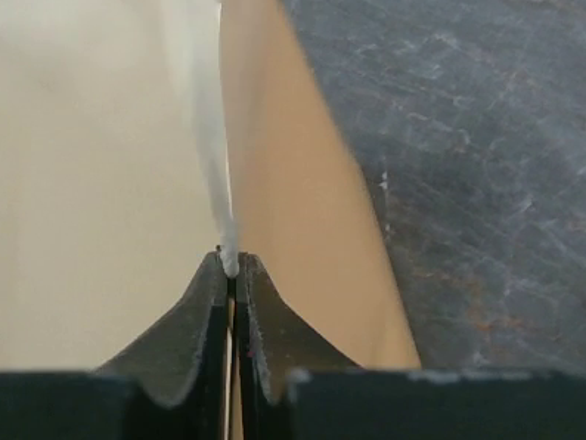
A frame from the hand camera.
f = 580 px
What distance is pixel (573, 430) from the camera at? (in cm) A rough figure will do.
3 cm.

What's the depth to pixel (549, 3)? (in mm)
412 mm.

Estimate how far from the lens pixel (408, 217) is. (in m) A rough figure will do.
0.40 m.

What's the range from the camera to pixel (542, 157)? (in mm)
385 mm.

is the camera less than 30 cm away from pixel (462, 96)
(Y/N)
N.

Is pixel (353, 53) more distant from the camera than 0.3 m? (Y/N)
Y.

